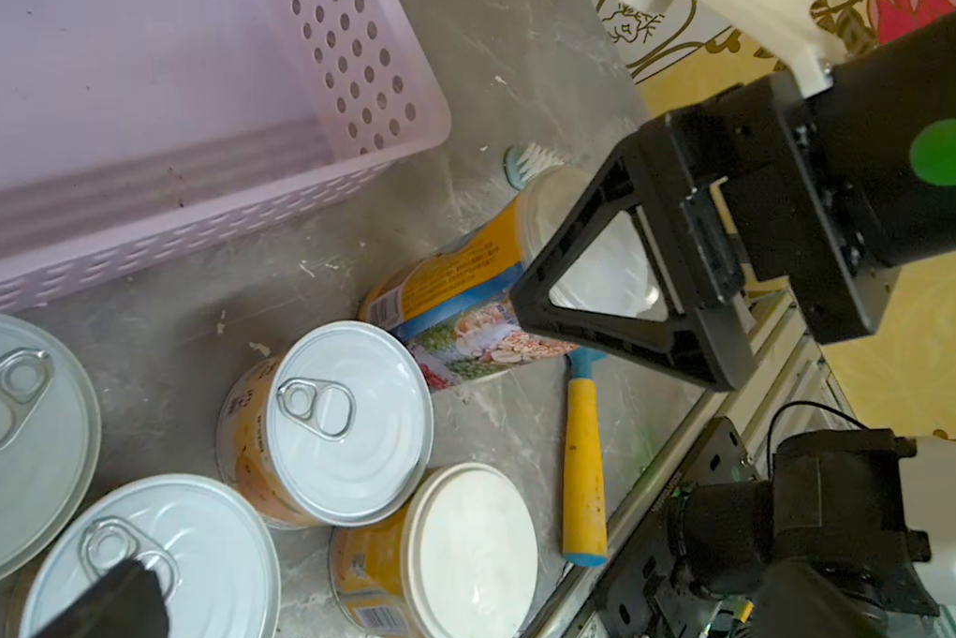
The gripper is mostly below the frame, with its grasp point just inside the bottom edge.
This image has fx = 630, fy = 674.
Fingertips: closer than 22 cm to the pull-tab cans at (336, 422)? Yes or no?
Yes.

